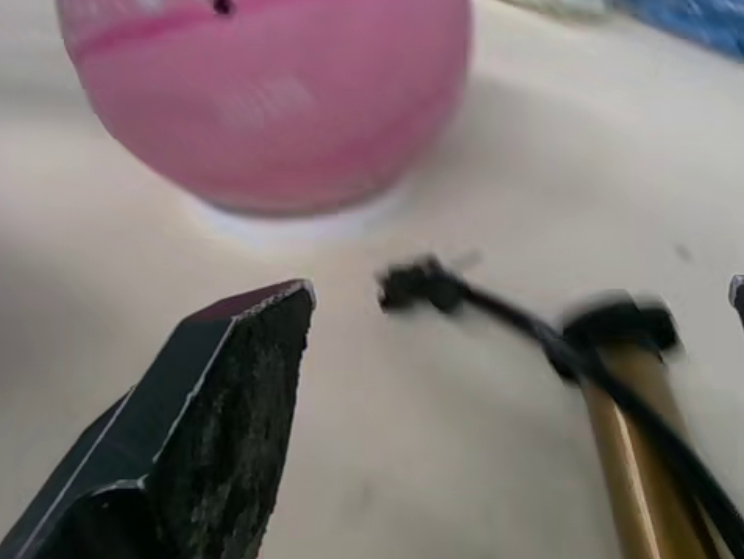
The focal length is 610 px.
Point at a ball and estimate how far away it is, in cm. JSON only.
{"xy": [267, 41], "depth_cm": 21.1}
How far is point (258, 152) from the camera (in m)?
0.234
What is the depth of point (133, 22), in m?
0.206
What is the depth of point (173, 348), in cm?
7.0
